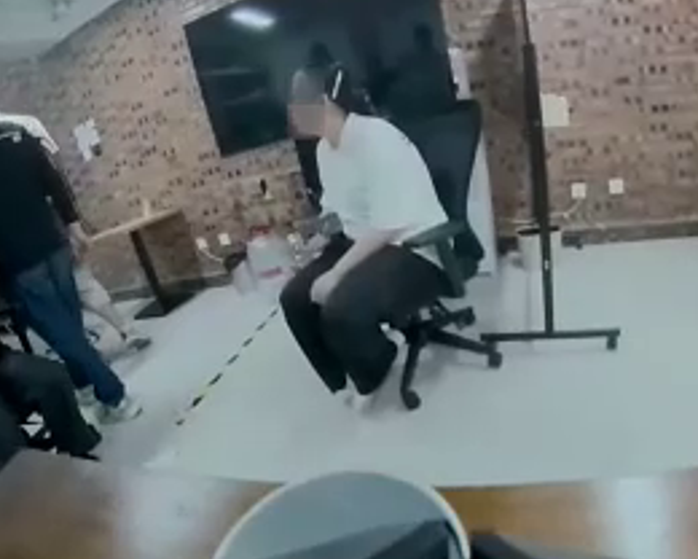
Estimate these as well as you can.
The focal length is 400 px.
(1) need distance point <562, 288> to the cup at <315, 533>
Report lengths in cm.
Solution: 208.7 centimetres.
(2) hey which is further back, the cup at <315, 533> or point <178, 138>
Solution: Point <178, 138>.
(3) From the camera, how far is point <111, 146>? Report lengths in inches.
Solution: 132.3 inches.
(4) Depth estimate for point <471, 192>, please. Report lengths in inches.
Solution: 86.6 inches.
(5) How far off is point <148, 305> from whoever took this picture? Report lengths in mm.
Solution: 3474 millimetres.
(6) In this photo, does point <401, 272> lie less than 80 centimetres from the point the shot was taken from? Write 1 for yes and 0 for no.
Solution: 0
